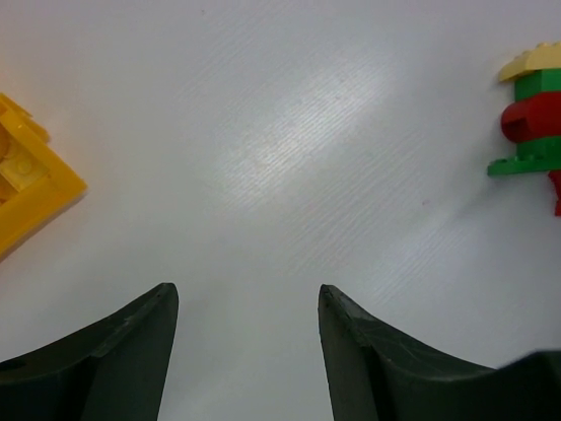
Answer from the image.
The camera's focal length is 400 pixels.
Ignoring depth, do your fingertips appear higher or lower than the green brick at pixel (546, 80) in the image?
Lower

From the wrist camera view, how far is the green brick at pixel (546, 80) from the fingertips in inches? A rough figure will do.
Approx. 14 inches

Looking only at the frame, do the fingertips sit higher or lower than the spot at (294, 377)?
Higher

